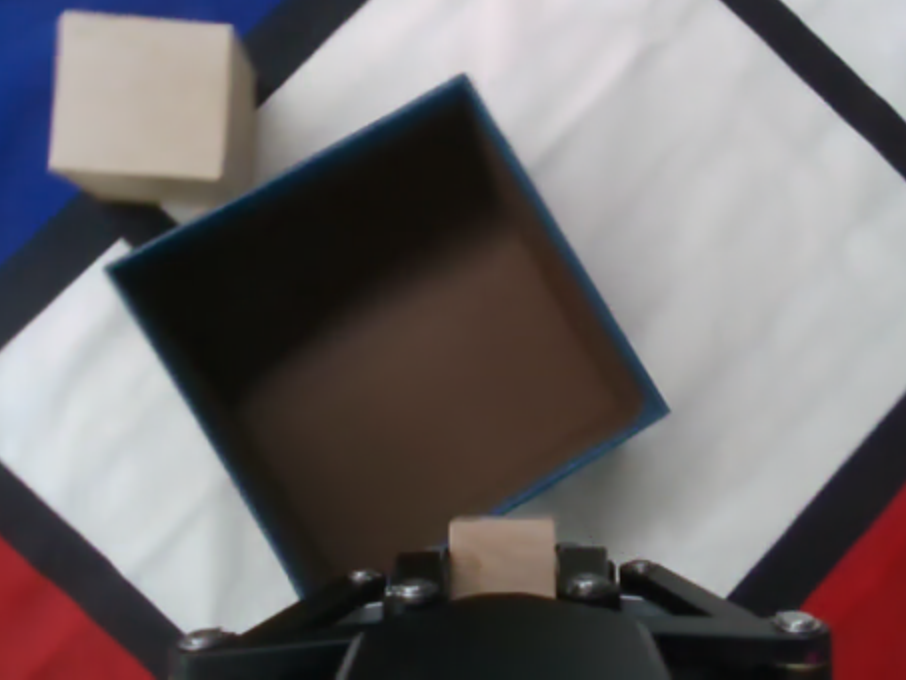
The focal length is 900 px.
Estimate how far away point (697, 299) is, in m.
0.409
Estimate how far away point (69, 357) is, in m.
0.374
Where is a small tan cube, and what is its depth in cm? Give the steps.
Location: (503, 557)
Edges: (451, 559), (557, 559)
Size in pixels = 557 - 451 = 106 px
True size: about 1.7 cm
Depth = focal length * true size / size in pixels = 900 * 1.7 / 106 = 14.4 cm
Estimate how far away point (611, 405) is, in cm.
40.0
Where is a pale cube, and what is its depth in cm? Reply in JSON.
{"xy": [149, 99], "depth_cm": 33.0}
